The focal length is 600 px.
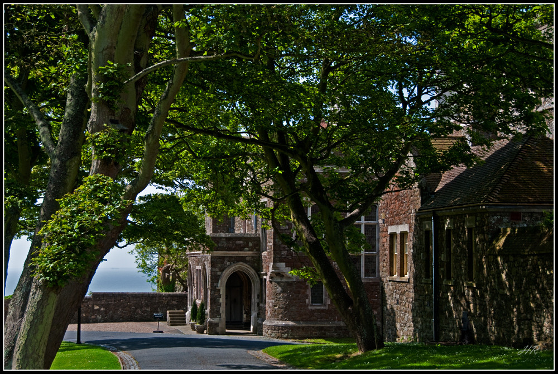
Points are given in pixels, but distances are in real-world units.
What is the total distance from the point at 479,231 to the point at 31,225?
51.7 ft

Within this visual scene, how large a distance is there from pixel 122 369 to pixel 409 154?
565 inches

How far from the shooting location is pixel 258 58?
37.3 feet

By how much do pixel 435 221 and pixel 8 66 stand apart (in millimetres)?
15030

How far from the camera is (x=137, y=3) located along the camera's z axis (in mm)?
10328

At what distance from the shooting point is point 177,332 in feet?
106

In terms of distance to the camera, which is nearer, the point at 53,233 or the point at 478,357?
the point at 53,233

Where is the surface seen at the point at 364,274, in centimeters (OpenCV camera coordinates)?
(428, 438, 3042)

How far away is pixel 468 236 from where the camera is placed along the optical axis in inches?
786

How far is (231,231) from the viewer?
4100 centimetres

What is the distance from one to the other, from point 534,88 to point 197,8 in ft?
32.5

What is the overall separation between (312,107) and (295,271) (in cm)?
671

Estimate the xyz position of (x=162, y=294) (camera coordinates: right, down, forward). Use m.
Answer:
(-7.78, 7.13, 40.25)

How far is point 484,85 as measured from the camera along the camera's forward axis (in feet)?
51.2

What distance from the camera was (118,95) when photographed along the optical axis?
10.9 metres

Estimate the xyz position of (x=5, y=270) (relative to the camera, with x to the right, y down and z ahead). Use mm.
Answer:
(-7200, 2202, 15914)

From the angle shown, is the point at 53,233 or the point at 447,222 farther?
the point at 447,222

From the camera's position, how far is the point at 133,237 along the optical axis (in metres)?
21.8

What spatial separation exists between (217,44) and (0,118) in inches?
165

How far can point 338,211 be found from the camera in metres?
18.8

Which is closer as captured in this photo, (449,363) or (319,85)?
(449,363)

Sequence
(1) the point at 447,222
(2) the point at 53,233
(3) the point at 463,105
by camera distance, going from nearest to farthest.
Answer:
(2) the point at 53,233 → (3) the point at 463,105 → (1) the point at 447,222

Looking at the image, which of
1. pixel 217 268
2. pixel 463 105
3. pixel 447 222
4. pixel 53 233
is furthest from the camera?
pixel 217 268
